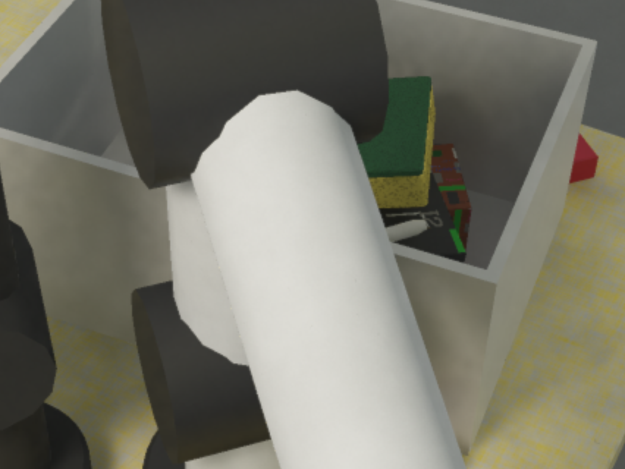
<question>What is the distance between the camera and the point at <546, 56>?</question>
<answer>101.5 centimetres</answer>
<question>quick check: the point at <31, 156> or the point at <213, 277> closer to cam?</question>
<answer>The point at <213, 277></answer>
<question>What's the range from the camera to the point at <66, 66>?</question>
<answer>104.3 centimetres</answer>
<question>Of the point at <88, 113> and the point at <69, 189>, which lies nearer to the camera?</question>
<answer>The point at <69, 189></answer>
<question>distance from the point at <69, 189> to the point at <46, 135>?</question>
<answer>13.7 centimetres</answer>
